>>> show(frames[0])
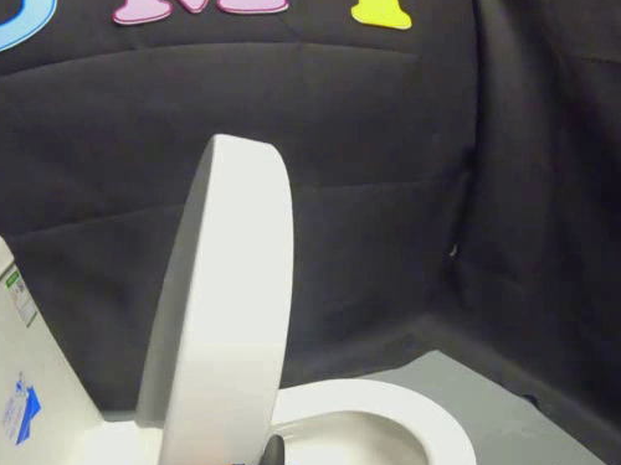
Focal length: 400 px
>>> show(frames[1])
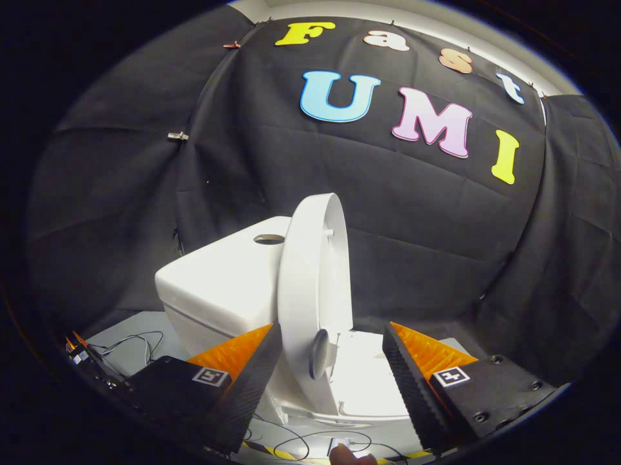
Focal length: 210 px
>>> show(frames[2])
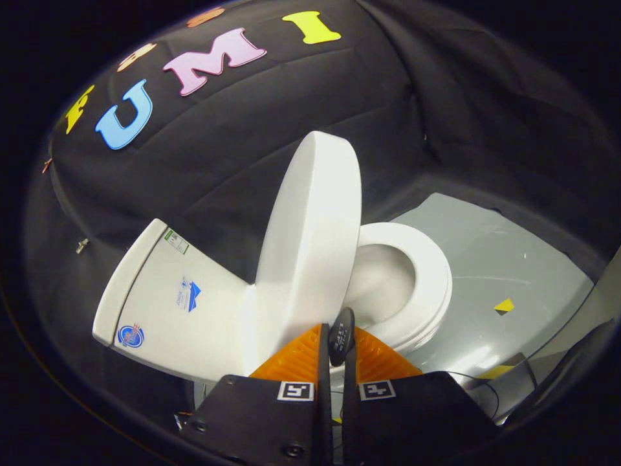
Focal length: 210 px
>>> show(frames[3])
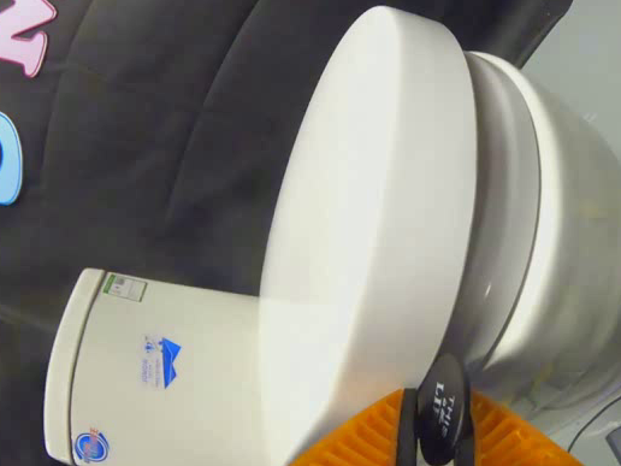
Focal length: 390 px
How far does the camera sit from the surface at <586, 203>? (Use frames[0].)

About 80.3 cm from the camera.

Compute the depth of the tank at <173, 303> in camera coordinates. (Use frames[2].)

Approximately 33.1 cm.

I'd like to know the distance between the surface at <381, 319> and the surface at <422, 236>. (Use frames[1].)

That's roughly 59.8 cm.

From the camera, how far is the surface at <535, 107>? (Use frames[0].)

85.4 cm, roughly.

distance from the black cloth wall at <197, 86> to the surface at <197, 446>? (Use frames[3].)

The distance is about 78.2 cm.

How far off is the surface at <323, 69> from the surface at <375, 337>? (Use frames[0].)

~91.9 cm

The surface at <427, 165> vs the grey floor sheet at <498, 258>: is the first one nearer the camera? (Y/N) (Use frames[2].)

N

